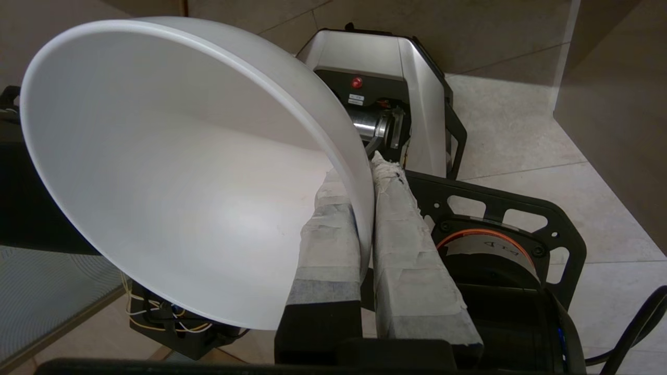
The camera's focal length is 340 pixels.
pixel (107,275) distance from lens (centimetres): 146.0
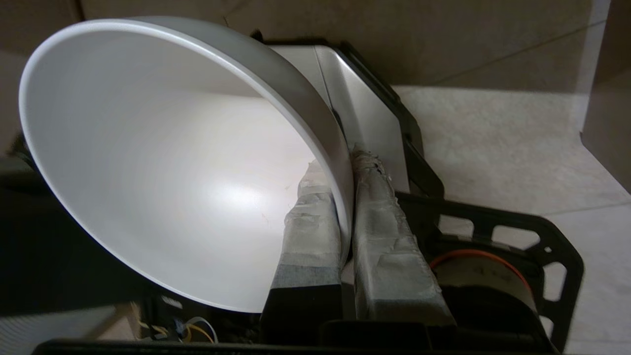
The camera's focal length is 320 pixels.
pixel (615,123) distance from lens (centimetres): 42.2
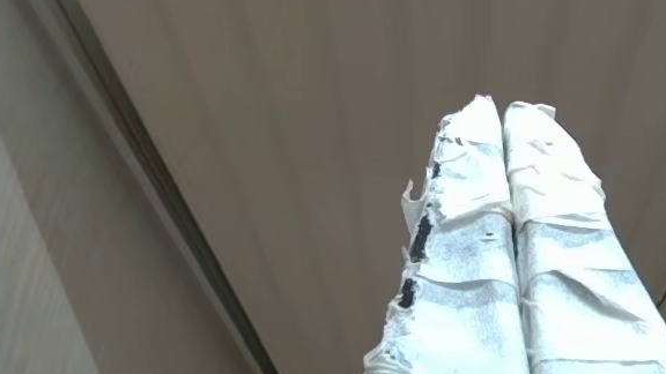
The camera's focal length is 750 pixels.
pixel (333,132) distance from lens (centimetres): 52.4
